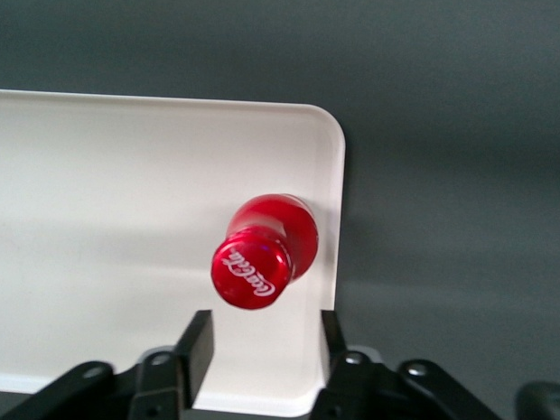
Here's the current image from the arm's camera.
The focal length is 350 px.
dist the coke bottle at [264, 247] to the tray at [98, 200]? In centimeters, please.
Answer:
24.5
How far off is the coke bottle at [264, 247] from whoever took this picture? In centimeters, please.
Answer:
12.2
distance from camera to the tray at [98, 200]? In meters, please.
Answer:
0.309
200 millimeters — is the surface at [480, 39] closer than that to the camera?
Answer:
no
